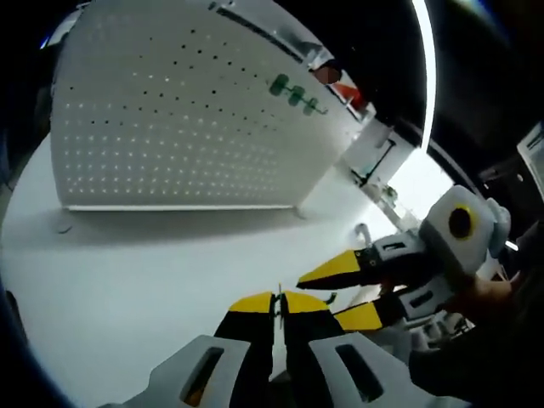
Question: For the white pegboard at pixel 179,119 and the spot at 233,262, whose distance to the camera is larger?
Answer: It's the spot at 233,262.

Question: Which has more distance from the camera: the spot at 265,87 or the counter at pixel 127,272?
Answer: The spot at 265,87, I'd say.

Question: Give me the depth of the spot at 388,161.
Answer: Estimated at 441.2 cm.

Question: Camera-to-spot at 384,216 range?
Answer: Depth: 163.4 cm.

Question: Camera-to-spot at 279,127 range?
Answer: It's roughly 34.9 cm from the lens.

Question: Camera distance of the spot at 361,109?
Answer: Estimated at 383.4 cm.

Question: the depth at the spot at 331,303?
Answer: The camera is 39.2 cm from the spot at 331,303.

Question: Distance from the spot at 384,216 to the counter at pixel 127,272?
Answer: 198.9 cm

